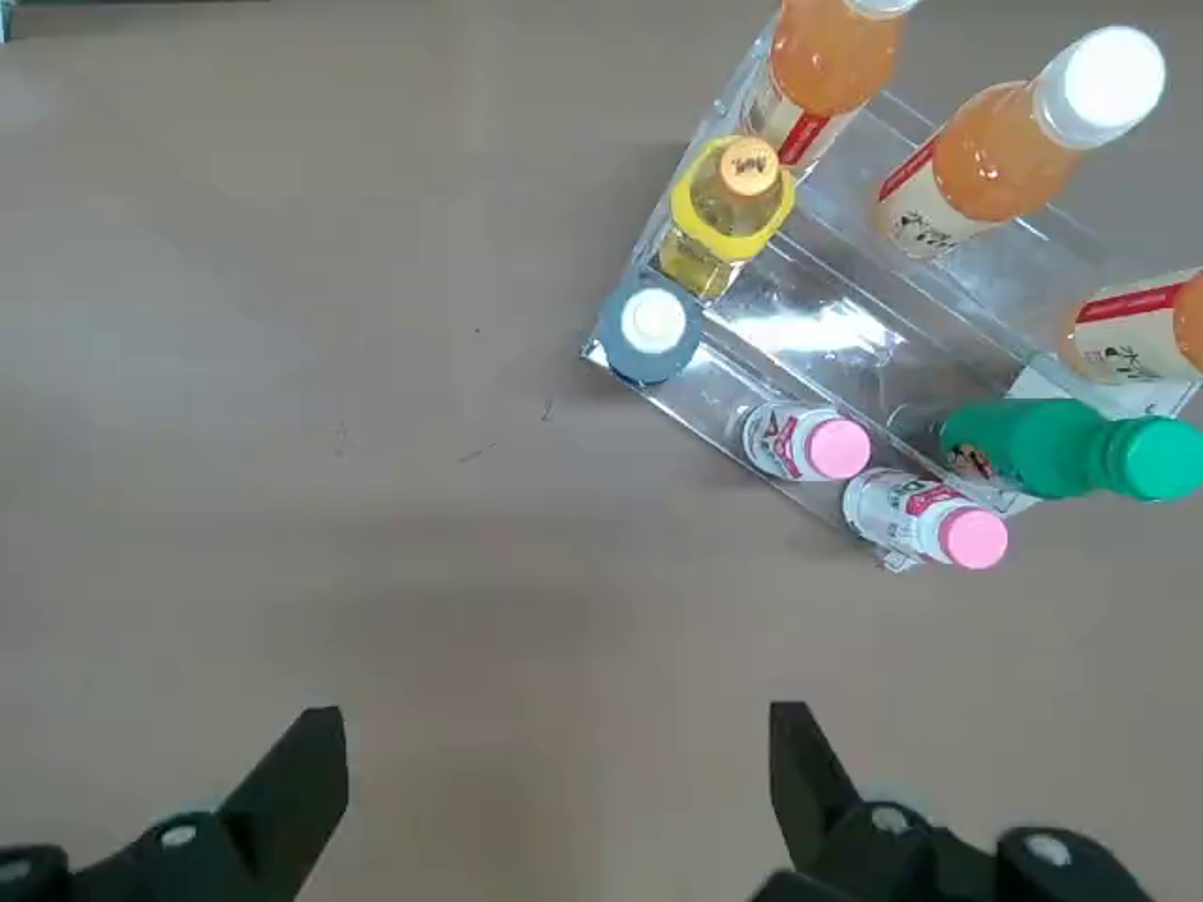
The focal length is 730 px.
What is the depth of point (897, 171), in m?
0.420
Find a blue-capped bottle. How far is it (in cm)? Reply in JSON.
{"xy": [653, 326], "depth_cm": 44.7}
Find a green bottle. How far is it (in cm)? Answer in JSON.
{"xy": [1062, 453], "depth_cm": 42.6}
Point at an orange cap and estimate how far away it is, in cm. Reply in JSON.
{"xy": [750, 164], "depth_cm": 35.2}
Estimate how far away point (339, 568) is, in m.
0.688
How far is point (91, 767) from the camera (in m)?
0.706
